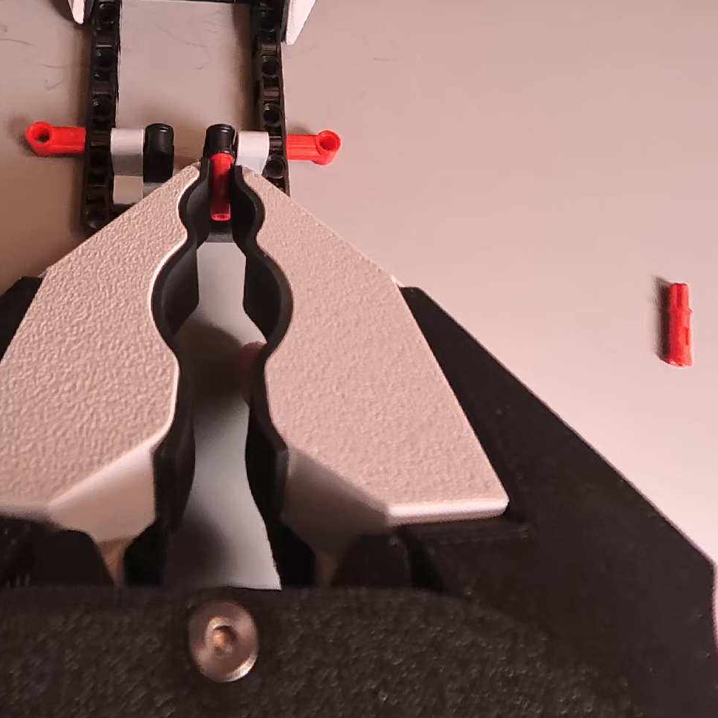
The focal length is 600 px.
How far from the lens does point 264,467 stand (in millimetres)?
80

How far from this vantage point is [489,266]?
0.183 m

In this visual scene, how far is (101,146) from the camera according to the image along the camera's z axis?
144 millimetres

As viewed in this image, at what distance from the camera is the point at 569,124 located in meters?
0.198

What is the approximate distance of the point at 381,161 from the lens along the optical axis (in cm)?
17.7

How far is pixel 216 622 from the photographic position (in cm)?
5.7

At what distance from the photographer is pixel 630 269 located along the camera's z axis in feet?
0.647

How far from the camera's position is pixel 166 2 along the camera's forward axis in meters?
0.160
